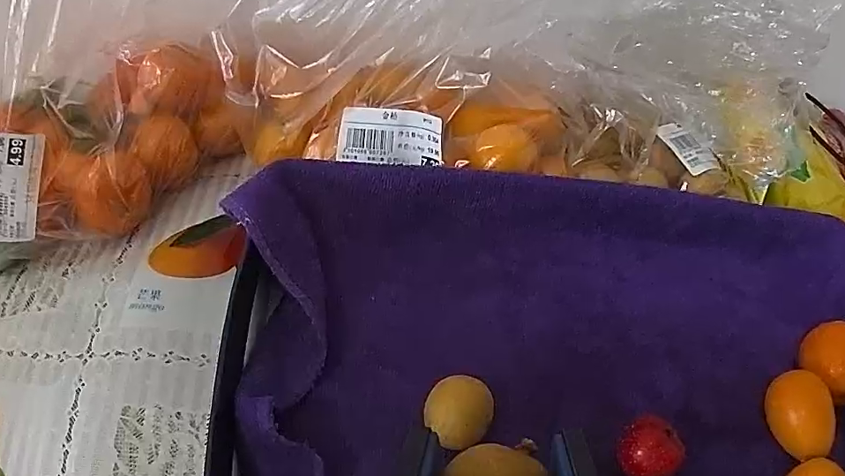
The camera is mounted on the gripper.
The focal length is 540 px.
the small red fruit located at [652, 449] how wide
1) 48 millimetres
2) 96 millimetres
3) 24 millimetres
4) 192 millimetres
3

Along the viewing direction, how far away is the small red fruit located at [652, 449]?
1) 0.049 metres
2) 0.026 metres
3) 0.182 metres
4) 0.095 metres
3

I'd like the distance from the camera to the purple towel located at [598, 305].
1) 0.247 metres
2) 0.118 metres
1

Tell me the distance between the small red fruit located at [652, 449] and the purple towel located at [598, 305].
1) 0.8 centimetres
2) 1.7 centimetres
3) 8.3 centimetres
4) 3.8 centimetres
3

